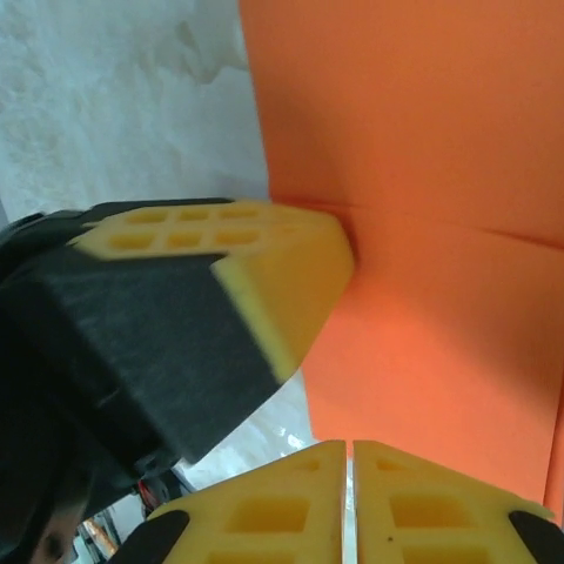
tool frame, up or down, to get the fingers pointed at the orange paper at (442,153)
up
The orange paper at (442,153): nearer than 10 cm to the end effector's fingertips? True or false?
true
